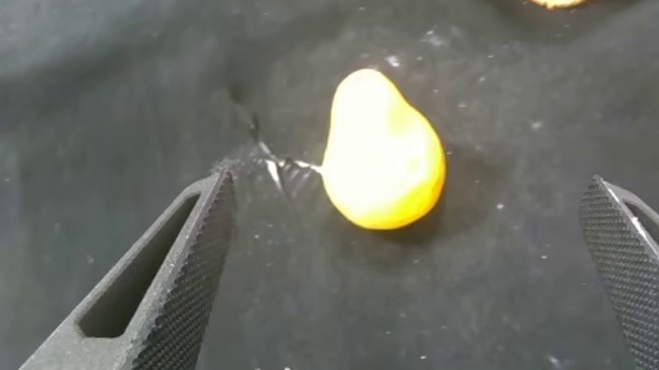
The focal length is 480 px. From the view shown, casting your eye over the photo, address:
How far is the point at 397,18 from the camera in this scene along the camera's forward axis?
384 mm

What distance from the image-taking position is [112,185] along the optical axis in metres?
0.391

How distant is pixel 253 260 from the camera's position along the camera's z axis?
30.6cm

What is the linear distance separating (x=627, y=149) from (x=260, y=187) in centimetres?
23.1

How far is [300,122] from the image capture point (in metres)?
0.358

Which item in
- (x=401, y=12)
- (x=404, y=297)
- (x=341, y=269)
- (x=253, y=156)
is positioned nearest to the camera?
(x=404, y=297)

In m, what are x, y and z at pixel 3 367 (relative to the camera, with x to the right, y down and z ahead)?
(-0.219, 0.124, 0.333)

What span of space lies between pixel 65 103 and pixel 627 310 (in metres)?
0.506

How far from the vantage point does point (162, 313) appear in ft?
0.280

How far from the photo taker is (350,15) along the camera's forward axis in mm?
406

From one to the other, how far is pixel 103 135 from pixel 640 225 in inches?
16.79

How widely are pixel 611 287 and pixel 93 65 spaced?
0.514 metres

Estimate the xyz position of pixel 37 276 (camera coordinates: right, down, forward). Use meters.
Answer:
(-0.215, 0.068, 0.367)

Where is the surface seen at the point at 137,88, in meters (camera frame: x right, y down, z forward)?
(-0.171, -0.086, 0.450)

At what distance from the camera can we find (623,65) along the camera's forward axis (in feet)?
0.944

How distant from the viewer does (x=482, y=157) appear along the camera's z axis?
0.946ft

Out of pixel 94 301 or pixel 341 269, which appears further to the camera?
pixel 341 269

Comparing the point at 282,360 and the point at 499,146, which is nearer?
the point at 282,360

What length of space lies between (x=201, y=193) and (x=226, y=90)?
0.999 ft

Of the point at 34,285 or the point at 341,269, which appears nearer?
the point at 341,269

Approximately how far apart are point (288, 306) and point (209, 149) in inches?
5.94

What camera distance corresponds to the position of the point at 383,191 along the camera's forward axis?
0.249 metres

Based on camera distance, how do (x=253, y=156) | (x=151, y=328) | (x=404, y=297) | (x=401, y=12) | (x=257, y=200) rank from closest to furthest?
(x=151, y=328) → (x=404, y=297) → (x=257, y=200) → (x=253, y=156) → (x=401, y=12)
